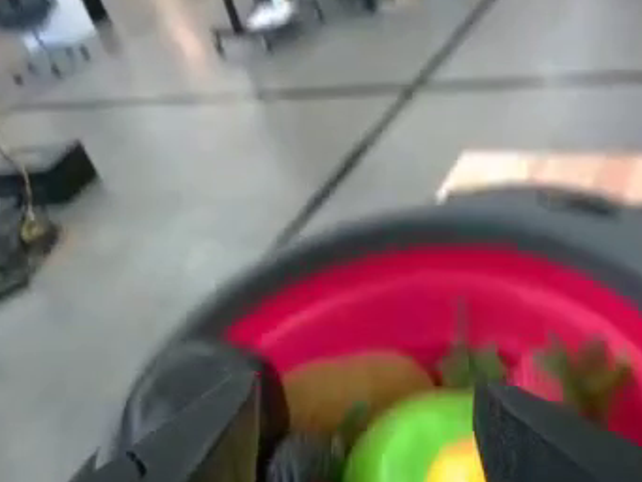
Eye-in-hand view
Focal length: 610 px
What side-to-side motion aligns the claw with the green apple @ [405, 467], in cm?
Close to 1.5 centimetres right.
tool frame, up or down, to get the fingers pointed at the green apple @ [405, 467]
Move the gripper down.
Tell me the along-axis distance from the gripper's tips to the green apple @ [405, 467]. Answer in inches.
About 1.7 inches.
